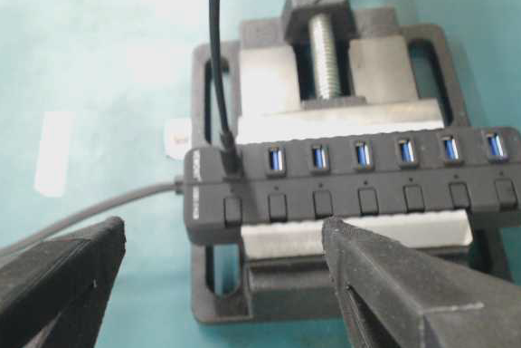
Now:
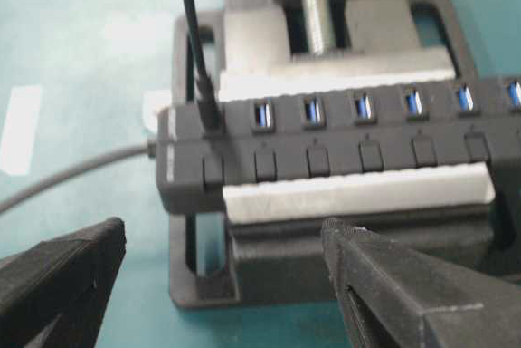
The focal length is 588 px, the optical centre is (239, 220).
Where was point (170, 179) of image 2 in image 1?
[195, 218]
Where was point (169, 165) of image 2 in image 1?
[195, 205]
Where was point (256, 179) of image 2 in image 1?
[270, 220]
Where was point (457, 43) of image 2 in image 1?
[449, 82]
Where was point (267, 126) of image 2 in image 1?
[279, 170]
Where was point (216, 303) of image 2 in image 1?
[232, 319]
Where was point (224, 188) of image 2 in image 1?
[242, 226]
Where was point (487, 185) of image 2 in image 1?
[465, 229]
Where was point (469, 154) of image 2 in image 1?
[452, 201]
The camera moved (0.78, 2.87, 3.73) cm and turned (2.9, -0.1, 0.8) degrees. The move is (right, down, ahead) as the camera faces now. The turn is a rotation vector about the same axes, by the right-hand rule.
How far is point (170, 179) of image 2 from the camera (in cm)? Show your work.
In image 1: (195, 218)
Lens distortion: small
Without the rotation = (195, 218) rotated by (-2.9, 0.1, -0.8) degrees = (196, 248)
Shift in y = 248 − 179 = 69 px
Pixels from centre = 248 − 220 = 28 px
Depth = (focal length × move down − pixels from centre × move ahead) / shift = (588 × 2.87 − 28 × 3.73) / 69 = (1687.56 − 104.44) / 69 = 1583.12 / 69 = 22.9 cm
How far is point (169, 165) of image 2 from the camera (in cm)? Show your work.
In image 1: (195, 205)
Lens distortion: small
Without the rotation = (195, 205) rotated by (-2.9, 0.1, -0.8) degrees = (196, 235)
Shift in y = 235 − 165 = 70 px
Pixels from centre = 235 − 220 = 15 px
Depth = (focal length × move down − pixels from centre × move ahead) / shift = (588 × 2.87 − 15 × 3.73) / 70 = (1687.56 − 55.95) / 70 = 1631.61 / 70 = 23.3 cm
